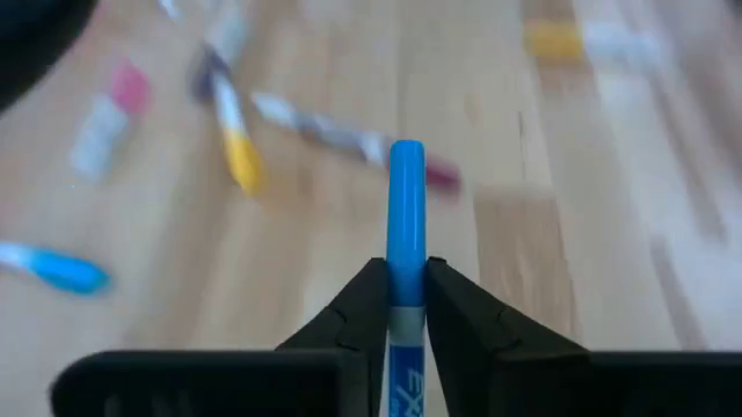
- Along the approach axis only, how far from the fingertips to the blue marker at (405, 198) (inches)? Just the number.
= 0.2
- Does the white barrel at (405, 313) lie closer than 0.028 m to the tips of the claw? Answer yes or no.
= Yes
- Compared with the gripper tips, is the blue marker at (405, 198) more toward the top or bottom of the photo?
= Top
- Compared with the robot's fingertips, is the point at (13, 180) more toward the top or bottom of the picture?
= Top
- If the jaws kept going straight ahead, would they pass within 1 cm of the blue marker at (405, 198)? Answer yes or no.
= No
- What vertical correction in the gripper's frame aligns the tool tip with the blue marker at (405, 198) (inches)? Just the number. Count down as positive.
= -0.9
